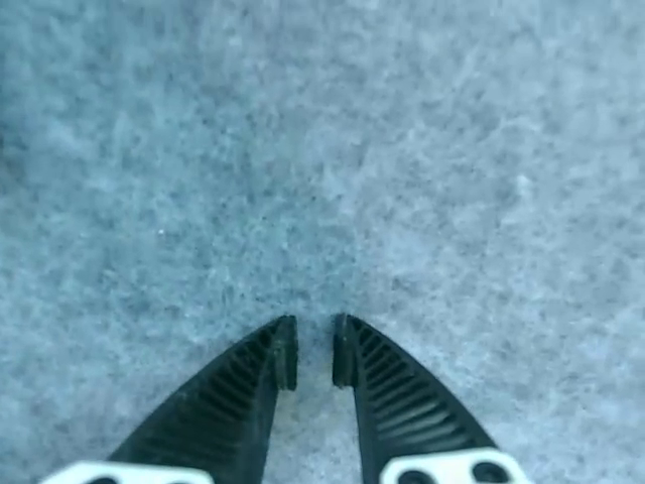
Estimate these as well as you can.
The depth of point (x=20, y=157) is 0.110 m.
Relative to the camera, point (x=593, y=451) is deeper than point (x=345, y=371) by 0.022 m.
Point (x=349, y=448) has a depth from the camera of 0.127 m.
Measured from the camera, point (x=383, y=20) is 0.109 m away.
